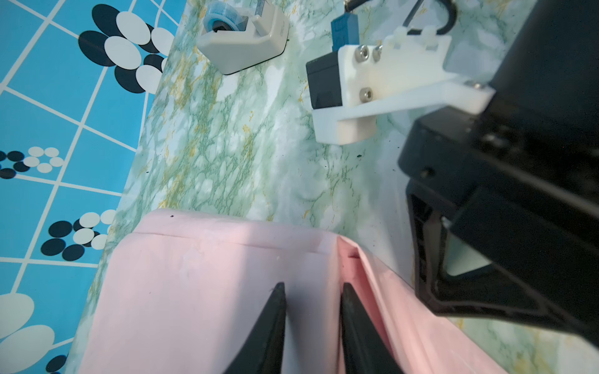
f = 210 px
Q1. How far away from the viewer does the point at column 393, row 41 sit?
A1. 0.096 m

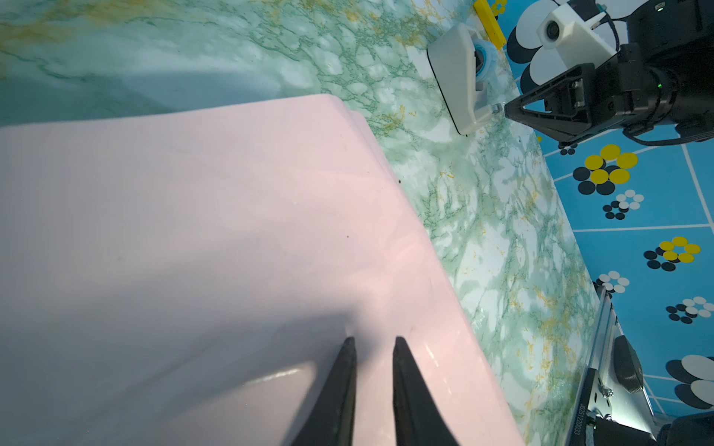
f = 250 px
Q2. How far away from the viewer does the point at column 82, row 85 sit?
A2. 0.124 m

